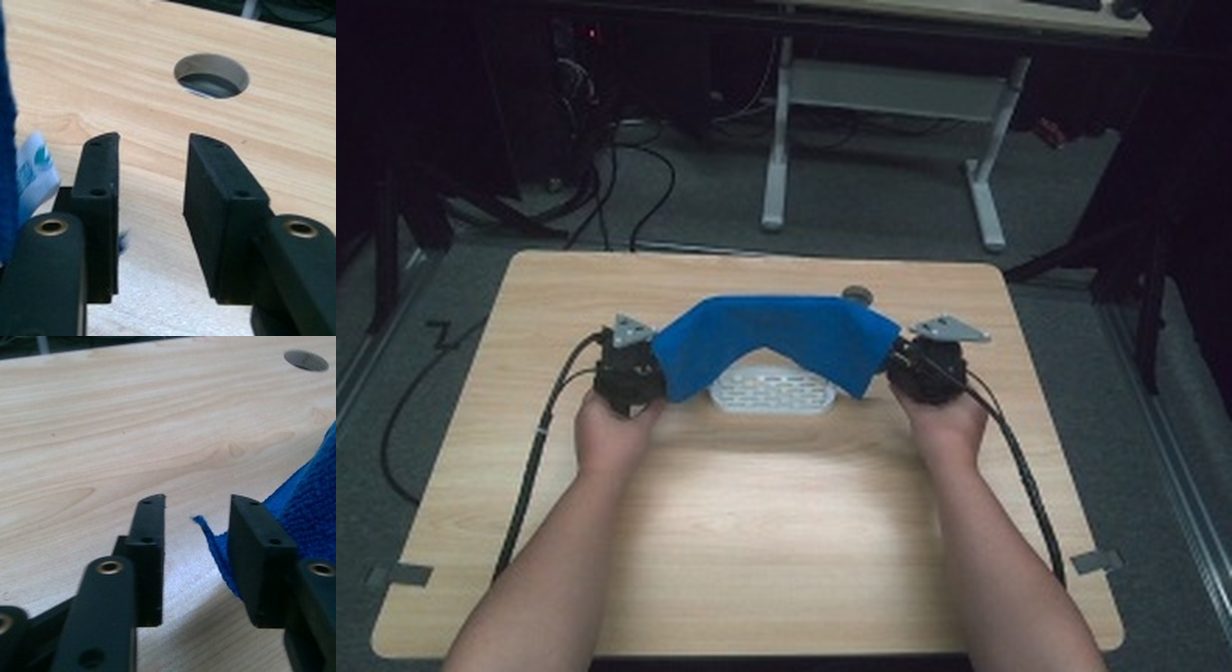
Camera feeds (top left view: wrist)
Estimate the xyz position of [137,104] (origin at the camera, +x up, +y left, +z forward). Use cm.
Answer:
(3.9, 1.9, 23.8)

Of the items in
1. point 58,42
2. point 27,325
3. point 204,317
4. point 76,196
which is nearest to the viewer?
point 27,325

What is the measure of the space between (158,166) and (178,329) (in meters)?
0.084

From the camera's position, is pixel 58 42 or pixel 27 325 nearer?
pixel 27 325

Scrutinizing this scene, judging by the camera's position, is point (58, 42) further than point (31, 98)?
Yes

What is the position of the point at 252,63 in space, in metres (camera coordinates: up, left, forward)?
(0.073, -0.058, 0.277)

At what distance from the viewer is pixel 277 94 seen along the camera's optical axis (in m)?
0.257

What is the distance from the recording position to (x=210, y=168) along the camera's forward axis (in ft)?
0.291

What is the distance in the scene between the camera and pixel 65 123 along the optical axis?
0.222 meters

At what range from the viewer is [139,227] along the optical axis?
0.183 metres

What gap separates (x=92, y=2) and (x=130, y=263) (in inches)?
9.28

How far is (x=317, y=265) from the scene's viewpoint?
6.4cm

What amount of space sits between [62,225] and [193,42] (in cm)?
24.5

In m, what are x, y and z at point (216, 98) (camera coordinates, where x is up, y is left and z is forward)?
(0.045, -0.030, 0.251)

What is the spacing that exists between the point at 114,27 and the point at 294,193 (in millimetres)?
181

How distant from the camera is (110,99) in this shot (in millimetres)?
239

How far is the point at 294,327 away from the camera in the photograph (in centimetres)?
6.8

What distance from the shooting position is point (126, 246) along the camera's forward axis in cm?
17.6

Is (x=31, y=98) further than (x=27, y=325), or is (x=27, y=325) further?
(x=31, y=98)

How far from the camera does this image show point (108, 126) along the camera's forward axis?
224 mm

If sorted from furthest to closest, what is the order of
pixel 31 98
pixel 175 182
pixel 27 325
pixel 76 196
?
pixel 31 98
pixel 175 182
pixel 76 196
pixel 27 325

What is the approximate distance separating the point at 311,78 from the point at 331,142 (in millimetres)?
60
